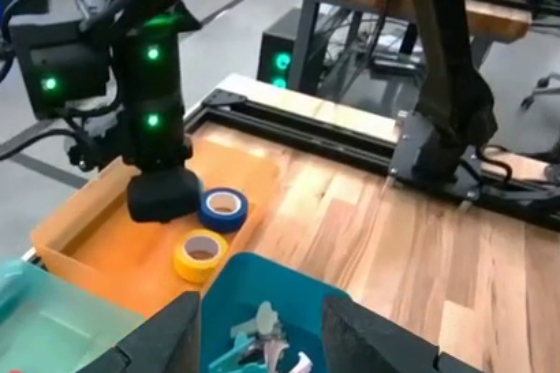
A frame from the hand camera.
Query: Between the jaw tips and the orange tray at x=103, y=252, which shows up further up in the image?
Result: the orange tray at x=103, y=252
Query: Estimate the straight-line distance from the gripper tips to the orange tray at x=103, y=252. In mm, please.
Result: 434 mm
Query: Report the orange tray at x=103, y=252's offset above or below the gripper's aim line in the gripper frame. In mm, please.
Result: 129 mm down
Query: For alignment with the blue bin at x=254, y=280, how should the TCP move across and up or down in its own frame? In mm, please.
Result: 21 mm right, 135 mm down
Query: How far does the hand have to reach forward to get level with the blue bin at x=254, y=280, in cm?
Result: 31.9 cm
